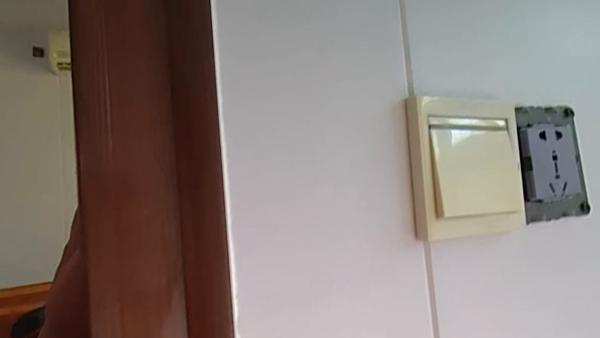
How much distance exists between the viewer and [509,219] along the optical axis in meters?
0.253

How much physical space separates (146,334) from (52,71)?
240.3 centimetres

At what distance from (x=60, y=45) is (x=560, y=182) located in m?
2.295

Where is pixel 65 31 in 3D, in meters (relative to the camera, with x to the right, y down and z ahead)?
(-1.179, -0.691, 1.942)

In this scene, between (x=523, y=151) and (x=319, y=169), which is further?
(x=319, y=169)

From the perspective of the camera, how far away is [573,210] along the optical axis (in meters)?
0.289

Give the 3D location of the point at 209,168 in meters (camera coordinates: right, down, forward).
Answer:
(-0.044, 0.000, 0.189)

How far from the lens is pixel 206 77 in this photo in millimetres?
194

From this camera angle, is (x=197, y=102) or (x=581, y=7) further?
(x=581, y=7)

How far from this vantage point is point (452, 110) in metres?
0.238

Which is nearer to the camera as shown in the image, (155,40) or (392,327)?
(155,40)

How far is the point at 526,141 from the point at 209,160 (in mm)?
222

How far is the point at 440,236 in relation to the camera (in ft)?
0.755

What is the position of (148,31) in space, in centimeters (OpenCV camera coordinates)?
(-7.6, -6.9, 19.4)

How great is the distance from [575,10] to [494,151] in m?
0.211

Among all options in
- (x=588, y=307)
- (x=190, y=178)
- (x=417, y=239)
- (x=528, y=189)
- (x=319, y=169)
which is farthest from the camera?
(x=588, y=307)

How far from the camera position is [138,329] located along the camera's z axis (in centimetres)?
17.1

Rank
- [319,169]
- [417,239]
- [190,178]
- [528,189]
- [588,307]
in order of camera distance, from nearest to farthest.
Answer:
[190,178] < [417,239] < [528,189] < [319,169] < [588,307]

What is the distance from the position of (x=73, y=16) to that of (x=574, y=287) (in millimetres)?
456

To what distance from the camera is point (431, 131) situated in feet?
0.768

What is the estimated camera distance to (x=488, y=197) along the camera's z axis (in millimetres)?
245

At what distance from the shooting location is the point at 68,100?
215.2 cm

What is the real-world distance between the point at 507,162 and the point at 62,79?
2390 mm
